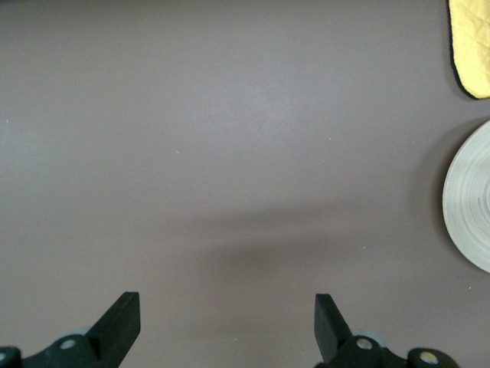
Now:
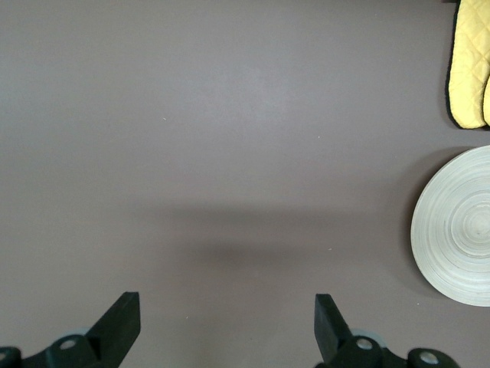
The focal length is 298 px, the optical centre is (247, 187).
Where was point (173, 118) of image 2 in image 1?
[185, 149]
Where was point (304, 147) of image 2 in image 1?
[317, 151]
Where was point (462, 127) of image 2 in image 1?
[478, 98]
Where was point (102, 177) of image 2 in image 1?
[130, 217]
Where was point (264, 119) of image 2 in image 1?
[272, 132]
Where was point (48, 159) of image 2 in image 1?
[80, 209]
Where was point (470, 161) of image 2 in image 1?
out of view
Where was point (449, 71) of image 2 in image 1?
[452, 45]
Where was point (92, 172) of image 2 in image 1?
[121, 215]
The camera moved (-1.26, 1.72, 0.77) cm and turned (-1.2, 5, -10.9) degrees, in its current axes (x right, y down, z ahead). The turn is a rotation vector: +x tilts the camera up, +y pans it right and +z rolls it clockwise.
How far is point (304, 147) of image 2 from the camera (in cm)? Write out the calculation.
Same point in image 1: (317, 151)
Lens distortion: small
Corrected for the turn = (317, 151) rotated by (1.2, -5, 10.9) degrees = (296, 157)
Parallax in y = 157 − 147 = 10 px
Pixels from centre = 157 − 187 = -30 px
Depth = (focal length × move down − pixels from centre × move ahead) ÷ parallax = (298 × 1.72 − (-30) × 0.77) ÷ 10 = (512.56 − (-23.1)) ÷ 10 = 535.66 ÷ 10 = 53.6 cm
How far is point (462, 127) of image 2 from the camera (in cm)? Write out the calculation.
Same point in image 1: (478, 98)
Lens distortion: small
Corrected for the turn = (478, 98) rotated by (1.2, -5, 10.9) degrees = (452, 137)
Parallax in x = 452 − 462 = -10 px
Pixels from centre = 452 − 247 = 205 px
Depth = (focal length × move right − pixels from centre × move ahead) ÷ parallax = (298 × (-1.26) − 205 × 0.77) ÷ (-10) = (-375.48 − 157.85) ÷ (-10) = -533.33 ÷ (-10) = 53.3 cm
